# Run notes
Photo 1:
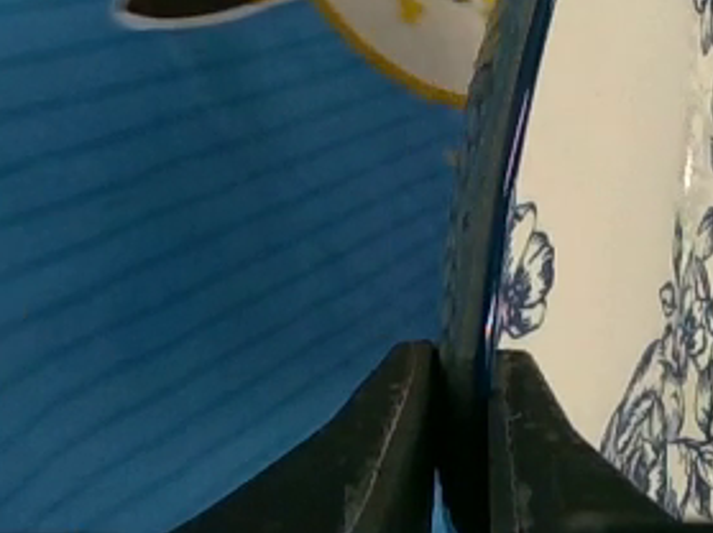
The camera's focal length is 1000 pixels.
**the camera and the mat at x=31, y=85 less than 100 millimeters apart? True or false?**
false

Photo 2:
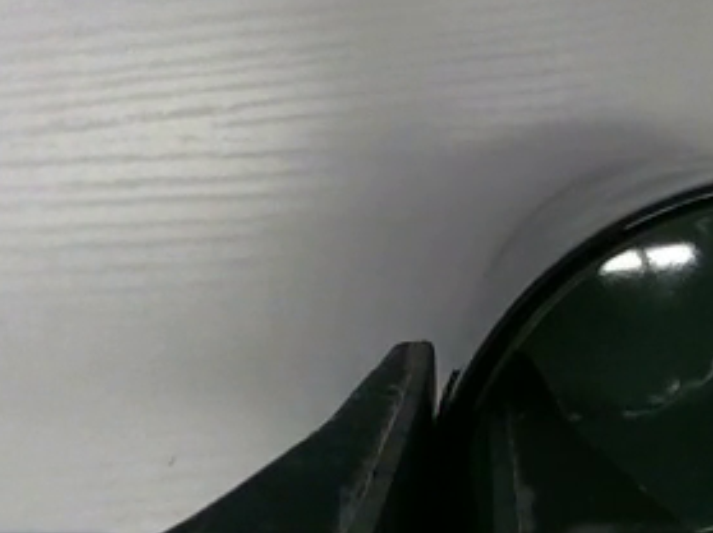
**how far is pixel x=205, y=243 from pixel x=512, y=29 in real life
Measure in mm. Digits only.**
74

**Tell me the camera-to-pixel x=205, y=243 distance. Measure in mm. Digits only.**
205

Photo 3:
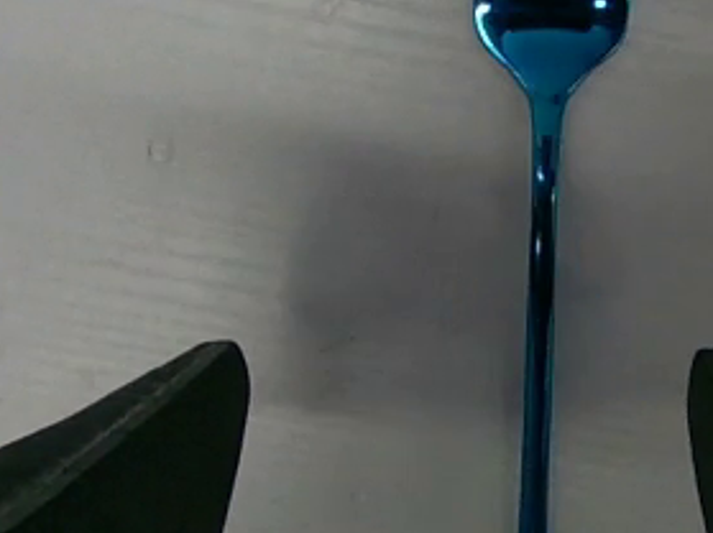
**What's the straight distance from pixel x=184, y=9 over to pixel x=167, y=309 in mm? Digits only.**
49

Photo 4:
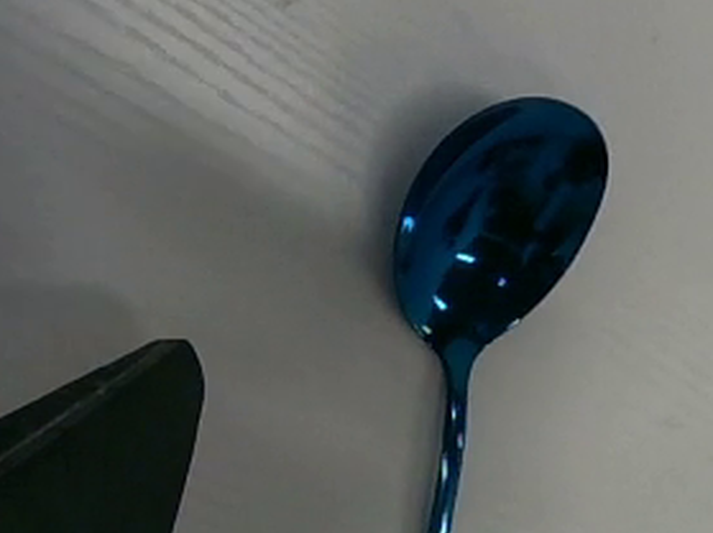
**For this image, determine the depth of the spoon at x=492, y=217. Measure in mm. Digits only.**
169

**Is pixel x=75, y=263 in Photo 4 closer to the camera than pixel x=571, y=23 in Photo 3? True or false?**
false

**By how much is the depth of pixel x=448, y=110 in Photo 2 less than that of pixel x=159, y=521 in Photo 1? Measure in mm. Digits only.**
77

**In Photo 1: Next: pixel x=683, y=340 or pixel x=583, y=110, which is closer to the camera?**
pixel x=583, y=110

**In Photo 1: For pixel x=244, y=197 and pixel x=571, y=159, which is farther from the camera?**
pixel x=244, y=197

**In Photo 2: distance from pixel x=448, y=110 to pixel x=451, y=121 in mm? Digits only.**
2

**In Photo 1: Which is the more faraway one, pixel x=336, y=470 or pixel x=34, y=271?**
pixel x=34, y=271

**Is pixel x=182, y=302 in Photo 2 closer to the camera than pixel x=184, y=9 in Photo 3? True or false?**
false

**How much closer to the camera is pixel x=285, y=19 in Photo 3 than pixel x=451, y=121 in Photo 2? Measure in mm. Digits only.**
44

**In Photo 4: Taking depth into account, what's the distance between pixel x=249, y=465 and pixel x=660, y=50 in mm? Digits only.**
116

